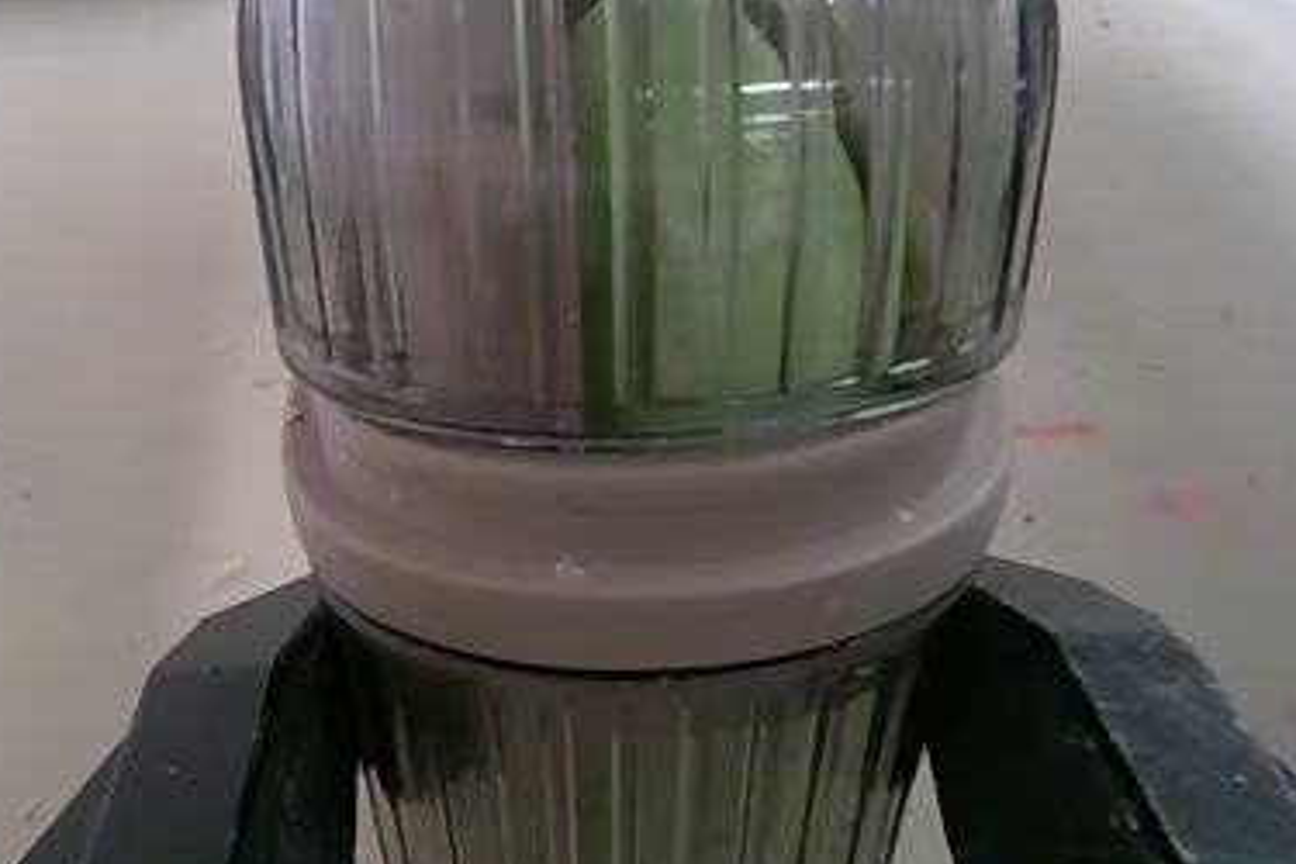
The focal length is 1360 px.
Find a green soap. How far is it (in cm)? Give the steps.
Position in the image: (689, 326)
Endpoints: (579, 209), (862, 194)
Span in the image = √((862 - 579)² + (209 - 194)²) = 283 px
True span ≈ 1.4 cm
Depth = focal length × true span / span in the image = 1360 × 1.4 / 283 = 6.7 cm
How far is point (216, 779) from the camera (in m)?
0.067
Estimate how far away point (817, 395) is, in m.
0.068
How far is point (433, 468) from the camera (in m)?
0.070
